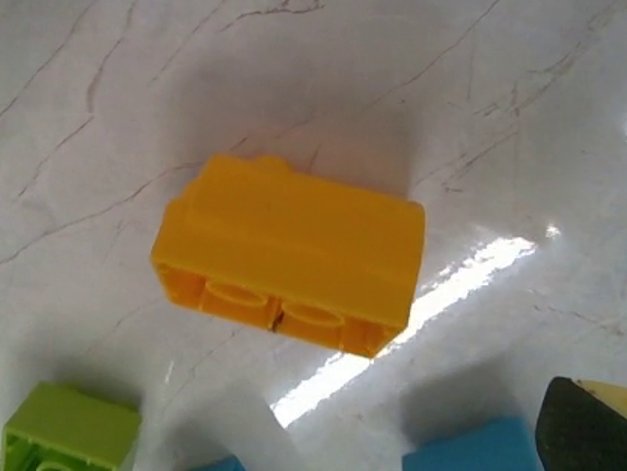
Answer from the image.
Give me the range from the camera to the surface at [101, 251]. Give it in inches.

5.8 in

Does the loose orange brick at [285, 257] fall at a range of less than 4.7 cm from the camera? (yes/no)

no

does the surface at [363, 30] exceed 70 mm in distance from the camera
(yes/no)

yes

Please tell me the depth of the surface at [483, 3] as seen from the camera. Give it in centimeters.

11.7 cm

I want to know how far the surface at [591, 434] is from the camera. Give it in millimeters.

88 mm

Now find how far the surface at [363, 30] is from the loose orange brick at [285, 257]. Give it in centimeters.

5.0 cm

